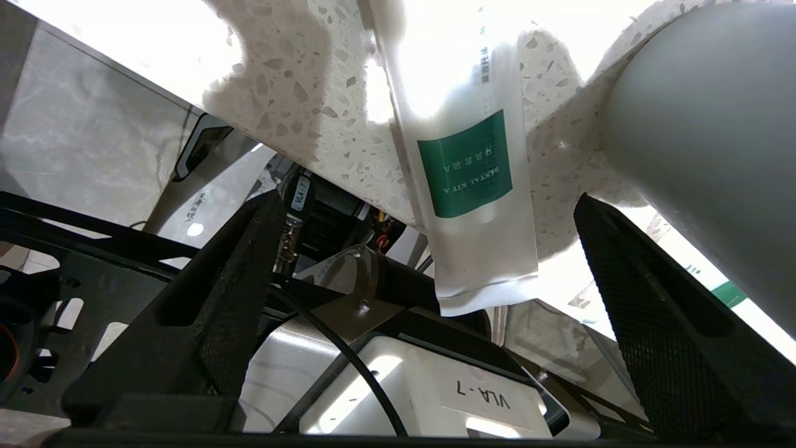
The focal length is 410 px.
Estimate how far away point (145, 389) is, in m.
0.063
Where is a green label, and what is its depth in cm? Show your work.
Pixel: (465, 157)
Edges: (428, 182), (507, 153)
Apparent size = sqrt((507 - 428)**2 + (182 - 153)**2) = 84 px
Physical size ~ 2.6 cm
Distance from the camera = focal length * physical size / apparent size = 410 * 2.6 / 84 = 12.7 cm
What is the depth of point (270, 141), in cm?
11.9
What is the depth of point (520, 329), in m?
1.467
